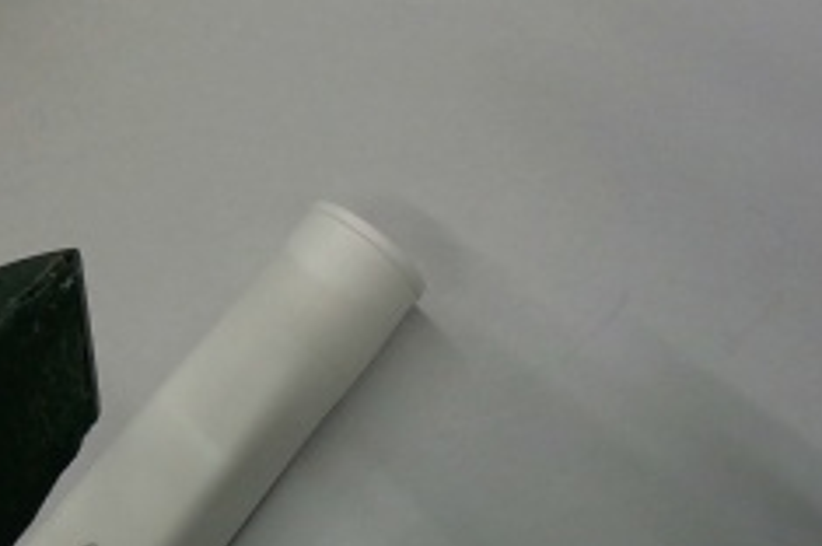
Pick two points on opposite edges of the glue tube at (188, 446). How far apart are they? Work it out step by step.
True size ≈ 2.3 cm
Edges: (144, 408), (257, 506)
Size in pixels = √((257 − 144)² + (506 − 408)²) = 150 px
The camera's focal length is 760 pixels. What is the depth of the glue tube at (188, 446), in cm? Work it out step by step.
Distance = focal length × true size / size in pixels = 760 × 2.3 / 150 = 11.7 cm
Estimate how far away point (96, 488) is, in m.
0.111
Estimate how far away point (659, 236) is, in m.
0.137
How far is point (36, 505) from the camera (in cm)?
7.6
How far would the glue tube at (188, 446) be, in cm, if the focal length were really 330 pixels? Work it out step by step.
Distance = focal length × true size / size in pixels = 330 × 2.3 / 150 = 5.1 cm
